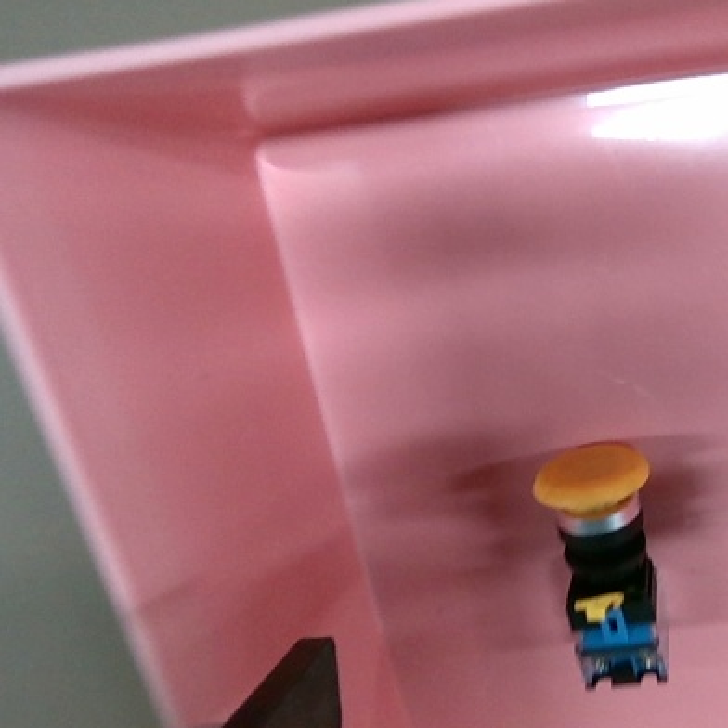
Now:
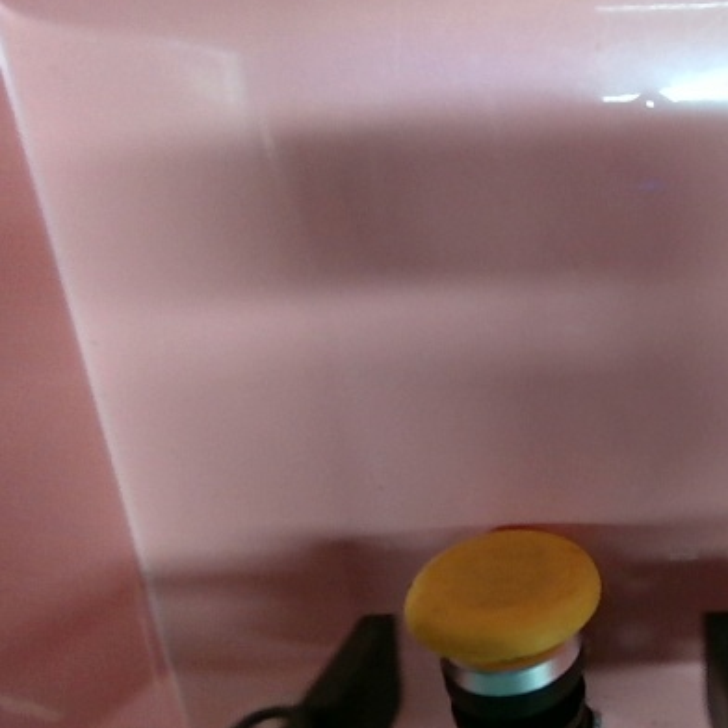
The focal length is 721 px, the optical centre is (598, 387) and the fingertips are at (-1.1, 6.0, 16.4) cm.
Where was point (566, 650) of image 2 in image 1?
[632, 503]
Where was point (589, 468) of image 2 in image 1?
[635, 400]
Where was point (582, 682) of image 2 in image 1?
[643, 534]
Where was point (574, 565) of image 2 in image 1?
[633, 455]
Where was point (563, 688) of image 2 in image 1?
[633, 530]
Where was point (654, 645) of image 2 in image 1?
[685, 518]
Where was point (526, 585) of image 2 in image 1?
[605, 468]
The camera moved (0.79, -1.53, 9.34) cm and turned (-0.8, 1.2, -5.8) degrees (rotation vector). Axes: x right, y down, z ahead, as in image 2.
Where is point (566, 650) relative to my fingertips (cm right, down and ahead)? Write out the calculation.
Same point in image 1: (632, 503)
Lens distortion: small
Without the rotation = (632, 503) rotated by (0.8, -1.2, 5.8) degrees = (605, 495)
Disparity in y = 495 − 650 = -155 px
Pixels from centre = 495 − 387 = 108 px
Depth = (focal length × move down − pixels from centre × move ahead) ÷ disparity = (721 × (-1.53) − 108 × 9.34) ÷ (-155) = (-1103.13 − 1008.72) ÷ (-155) = -2111.85 ÷ (-155) = 13.6 cm
Right of the camera = (x − centre x) × depth ÷ focal length = (566 − 598) × 13.6 ÷ 721 = -0.6 cm
Down from the camera = (y − centre y) × depth ÷ focal length = (650 − 387) × 13.6 ÷ 721 = 5.0 cm
Offset = (right, down, depth) − fingertips = (-0.6, 5.0, 13.6) − (-1.1, 6.0, 16.4) = (0.5, -1.0, -2.8) cm
Between the fingers? maybe
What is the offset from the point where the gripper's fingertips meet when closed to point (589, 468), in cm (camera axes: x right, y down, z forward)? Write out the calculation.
Same point in image 1: (635, 400)
Lens distortion: small
Without the rotation = (635, 400) rotated by (0.8, -1.2, 5.8) degrees = (619, 393)
Disparity in y = 393 − 468 = -75 px
Pixels from centre = 393 − 387 = 6 px
Depth = (focal length × move down − pixels from centre × move ahead) ÷ disparity = (721 × (-1.53) − 6 × 9.34) ÷ (-75) = (-1103.13 − 56.04) ÷ (-75) = -1159.17 ÷ (-75) = 15.5 cm
Right of the camera = (x − centre x) × depth ÷ focal length = (589 − 598) × 15.5 ÷ 721 = -0.2 cm
Down from the camera = (y − centre y) × depth ÷ focal length = (468 − 387) × 15.5 ÷ 721 = 1.7 cm
Offset = (right, down, depth) − fingertips = (-0.2, 1.7, 15.5) − (-1.1, 6.0, 16.4) = (0.9, -4.3, -0.9) cm
Between the fingers? no
